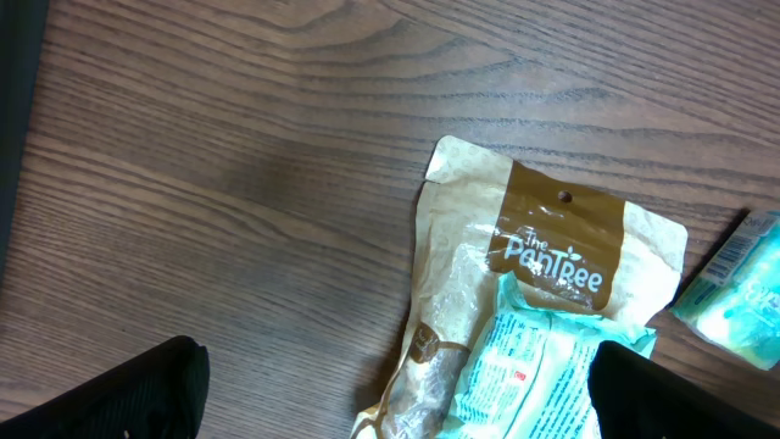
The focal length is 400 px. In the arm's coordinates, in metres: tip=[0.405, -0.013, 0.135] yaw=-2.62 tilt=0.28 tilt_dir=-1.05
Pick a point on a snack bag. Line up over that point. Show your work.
Snack bag: pixel (591, 251)
Where the gripper would land: (389, 236)
Offset right in the picture ≈ 0.107 m
Offset up in the picture ≈ -0.002 m
Picture right, in the arm's axes = (cos(yaw), sin(yaw)) = (cos(-2.62), sin(-2.62)) = (-0.867, -0.498)
Picture up, in the arm's axes = (-sin(yaw), cos(yaw)) = (0.498, -0.867)
Move = offset right × picture right + offset up × picture up = 0.107 × (-0.867, -0.498) + (-0.002) × (0.498, -0.867) = (-0.094, -0.052) m
Target = tip + move = (0.405, -0.013) + (-0.094, -0.052) = (0.311, -0.065) m
Length of the move = √((-0.094)² + (-0.052)²) = 0.107 m
Already lined up (within 0.02 m)? 0.107 ≥ 0.02, so no
